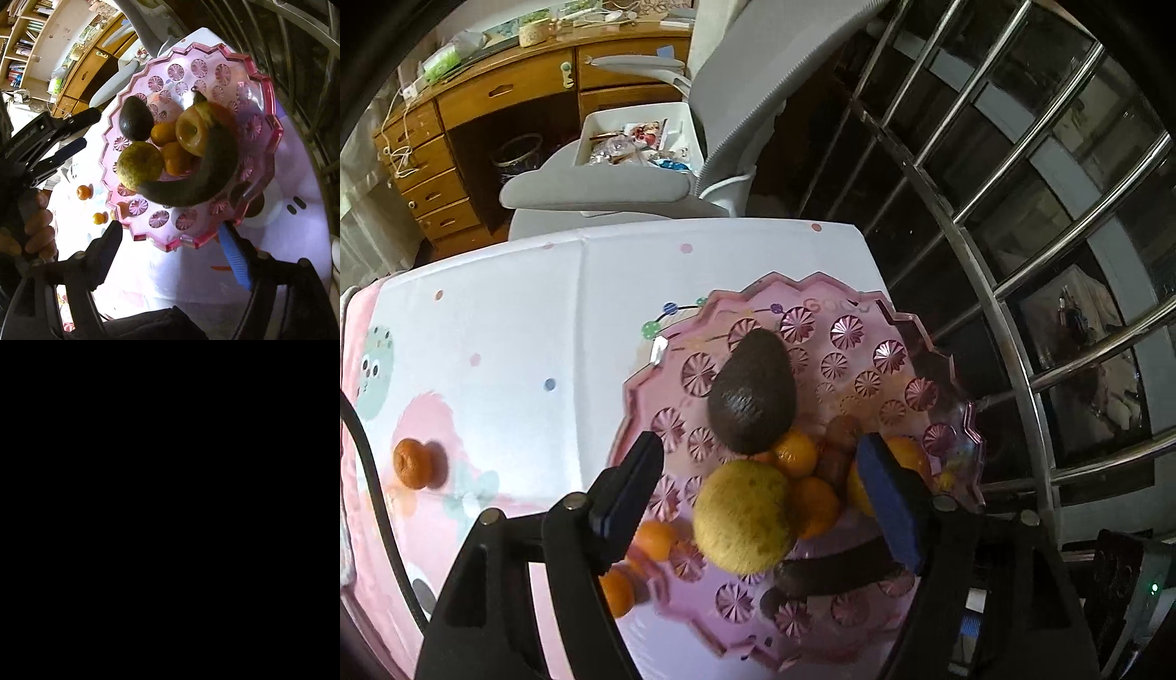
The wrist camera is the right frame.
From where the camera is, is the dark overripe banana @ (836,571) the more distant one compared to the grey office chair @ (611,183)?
no
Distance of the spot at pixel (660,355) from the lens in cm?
Depth: 18.3 centimetres.
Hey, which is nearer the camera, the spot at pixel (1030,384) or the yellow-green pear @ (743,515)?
Looks like the yellow-green pear @ (743,515).
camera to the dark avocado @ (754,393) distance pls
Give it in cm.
18.5 centimetres from the camera.
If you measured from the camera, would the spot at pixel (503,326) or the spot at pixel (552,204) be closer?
Looks like the spot at pixel (503,326).
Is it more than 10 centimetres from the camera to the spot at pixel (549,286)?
yes
